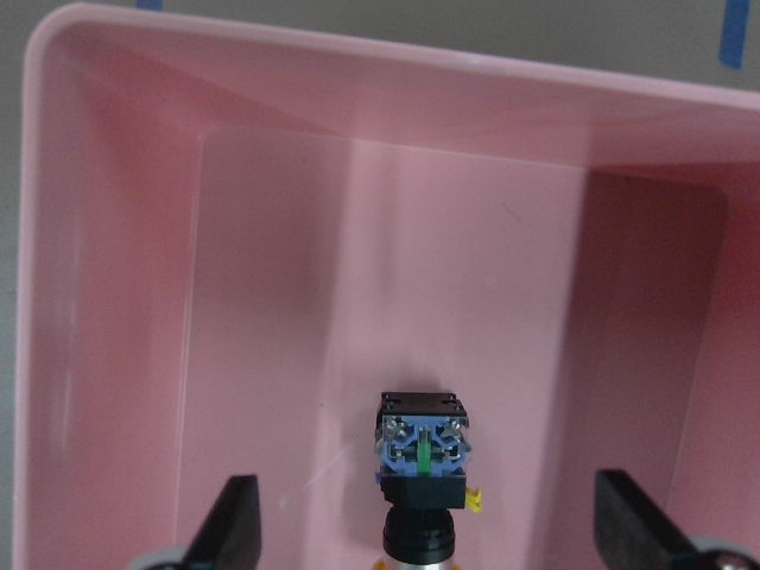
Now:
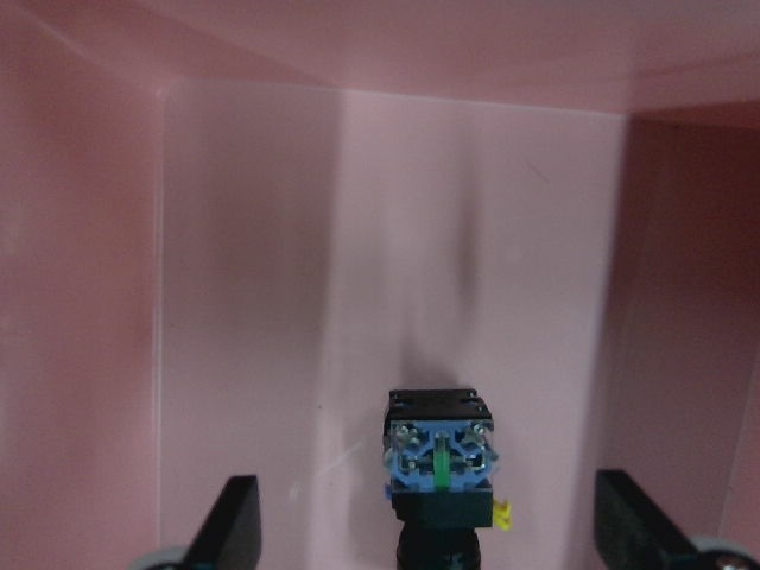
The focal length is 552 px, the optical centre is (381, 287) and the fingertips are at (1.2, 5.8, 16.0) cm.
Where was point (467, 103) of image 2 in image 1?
[455, 154]
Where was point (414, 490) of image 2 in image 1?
[400, 474]
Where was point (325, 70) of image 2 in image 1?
[338, 124]
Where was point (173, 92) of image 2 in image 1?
[212, 136]
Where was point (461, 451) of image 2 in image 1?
[440, 443]
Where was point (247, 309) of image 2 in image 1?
[263, 321]
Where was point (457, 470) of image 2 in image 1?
[437, 459]
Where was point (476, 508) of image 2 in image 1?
[451, 492]
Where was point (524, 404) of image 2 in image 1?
[495, 406]
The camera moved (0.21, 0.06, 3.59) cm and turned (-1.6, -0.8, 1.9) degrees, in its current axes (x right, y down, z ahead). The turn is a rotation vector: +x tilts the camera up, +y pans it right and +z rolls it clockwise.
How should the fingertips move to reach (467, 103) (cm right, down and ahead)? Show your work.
Match in image 1: (455, 154)
Lens distortion: small
With the camera's turn undone = (455, 154) rotated by (1.6, 0.8, -1.9) degrees = (459, 135)
Parallax in y = 135 - 103 = 32 px
Pixels from centre = 135 - 287 = -152 px
Depth = (focal length * move down - pixels from centre * move ahead) / parallax = (552 * 0.06 - (-152) * 3.59) / 32 = (33.12 - (-545.68)) / 32 = 578.8 / 32 = 18.1 cm
Right of the camera = (x - centre x) * depth / focal length = (467 - 381) * 18.1 / 552 = 2.8 cm
Down from the camera = (y - centre y) * depth / focal length = (103 - 287) * 18.1 / 552 = -6.0 cm
From the fingertips = (right, down, depth) - fingertips = (2.8, -6.0, 18.1) - (1.2, 5.8, 16.0) = (1.6, -11.8, 2.1) cm
Between the fingers? no
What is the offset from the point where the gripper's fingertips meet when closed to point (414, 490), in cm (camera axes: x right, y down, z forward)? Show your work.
Match in image 1: (400, 474)
Lens distortion: small
With the camera's turn undone = (400, 474) rotated by (1.6, 0.8, -1.9) degrees = (413, 456)
Parallax in y = 456 - 490 = -34 px
Pixels from centre = 456 - 287 = 169 px
Depth = (focal length * move down - pixels from centre * move ahead) / parallax = (552 * 0.06 - 169 * 3.59) / (-34) = (33.12 - 606.71) / (-34) = -573.59 / (-34) = 16.9 cm
Right of the camera = (x - centre x) * depth / focal length = (414 - 381) * 16.9 / 552 = 1.0 cm
Down from the camera = (y - centre y) * depth / focal length = (490 - 287) * 16.9 / 552 = 6.2 cm
From the fingertips = (right, down, depth) - fingertips = (1.0, 6.2, 16.9) - (1.2, 5.8, 16.0) = (-0.2, 0.4, 0.9) cm
Between the fingers? maybe
